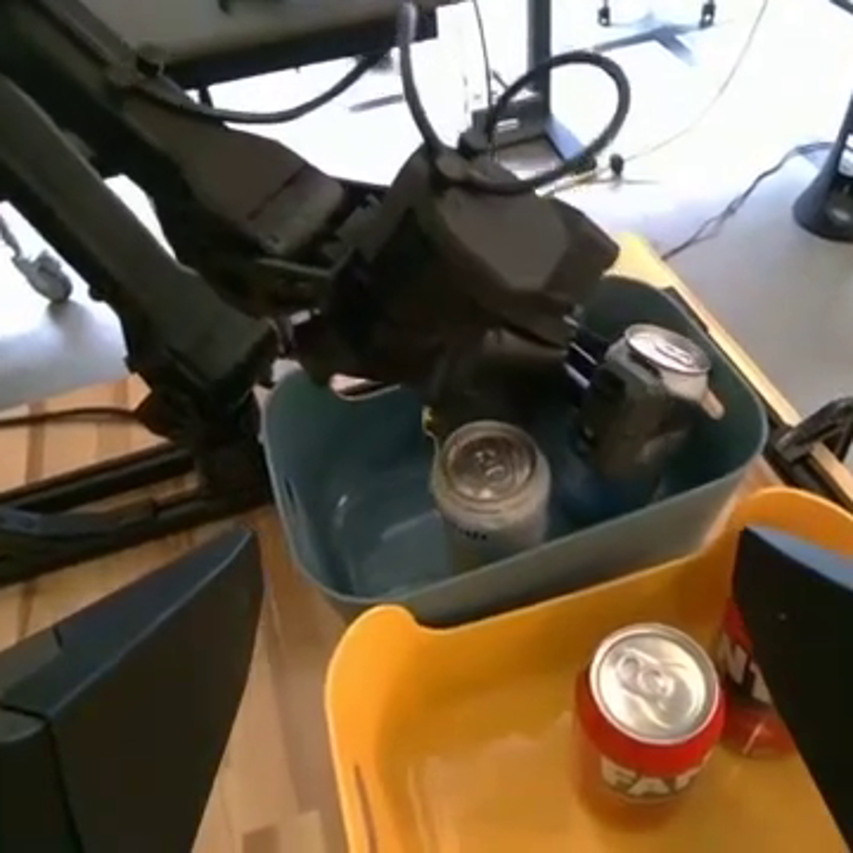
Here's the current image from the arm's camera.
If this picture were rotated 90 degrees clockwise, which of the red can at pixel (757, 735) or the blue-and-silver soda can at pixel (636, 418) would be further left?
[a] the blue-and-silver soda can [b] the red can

b

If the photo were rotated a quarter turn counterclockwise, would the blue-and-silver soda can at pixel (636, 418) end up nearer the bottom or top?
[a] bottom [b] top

b

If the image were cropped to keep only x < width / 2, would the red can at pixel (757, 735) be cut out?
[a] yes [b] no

a

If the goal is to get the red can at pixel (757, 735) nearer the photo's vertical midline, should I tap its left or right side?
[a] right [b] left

a

